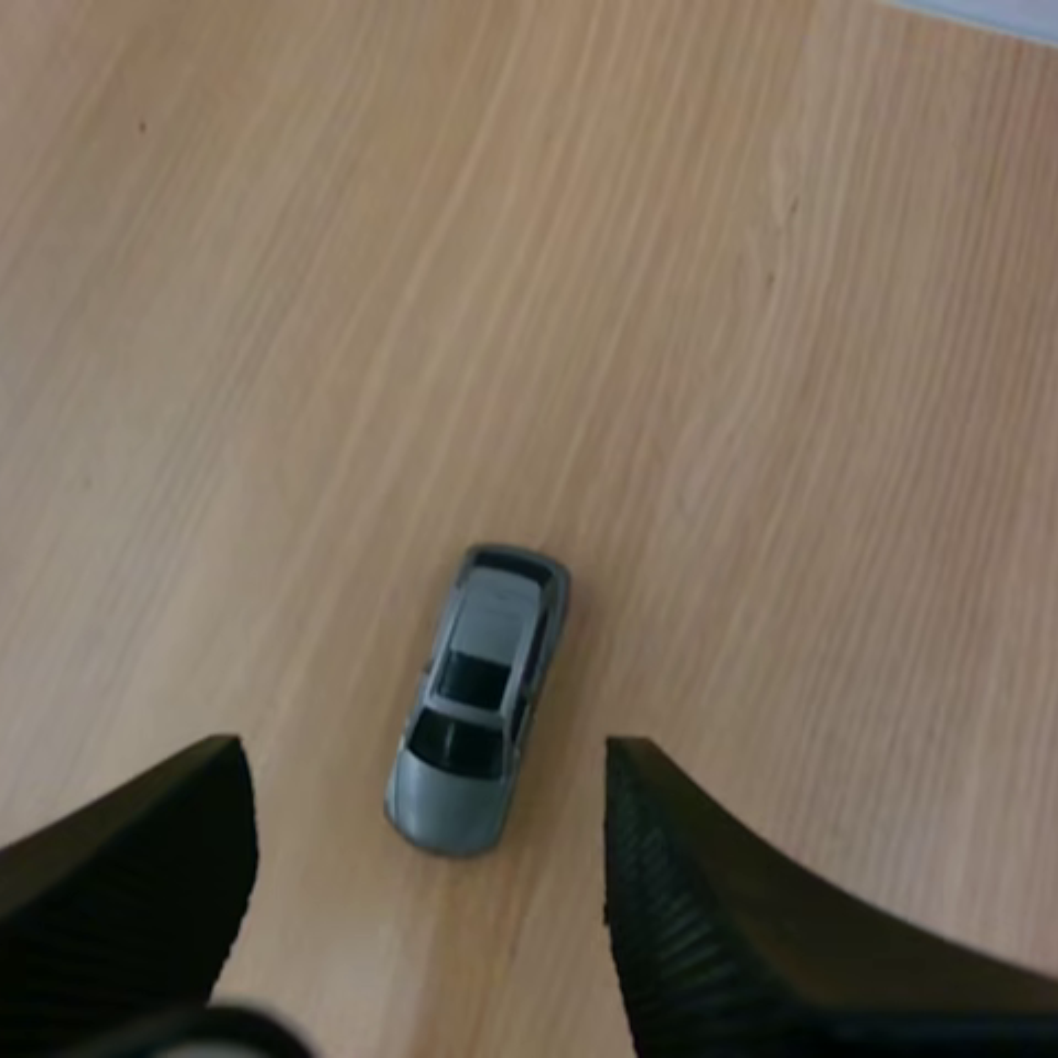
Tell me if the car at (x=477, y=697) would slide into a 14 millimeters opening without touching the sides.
no
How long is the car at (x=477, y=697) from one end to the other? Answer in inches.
2.7 inches end to end.
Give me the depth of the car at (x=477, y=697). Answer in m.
Roughly 0.179 meters from the viewpoint.
